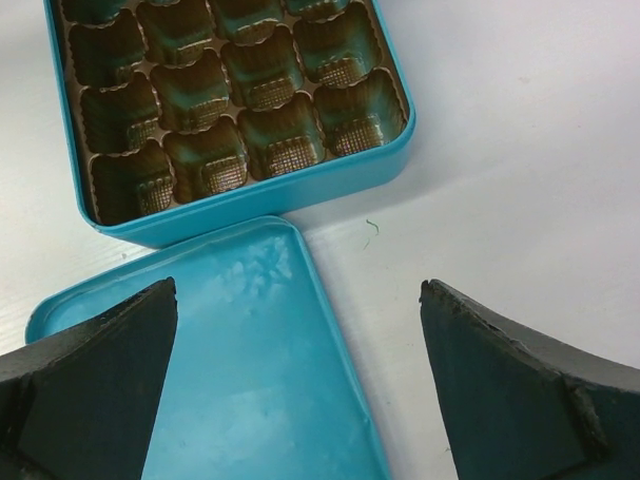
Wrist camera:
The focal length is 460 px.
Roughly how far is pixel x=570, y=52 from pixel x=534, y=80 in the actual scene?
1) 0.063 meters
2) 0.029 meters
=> 2
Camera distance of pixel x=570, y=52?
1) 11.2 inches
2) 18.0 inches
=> 1
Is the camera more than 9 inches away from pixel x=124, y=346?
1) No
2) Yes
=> 1
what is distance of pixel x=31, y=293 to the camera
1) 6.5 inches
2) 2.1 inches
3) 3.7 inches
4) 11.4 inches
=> 4
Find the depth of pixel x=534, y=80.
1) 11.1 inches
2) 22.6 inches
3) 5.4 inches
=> 1
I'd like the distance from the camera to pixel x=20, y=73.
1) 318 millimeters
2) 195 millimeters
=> 1
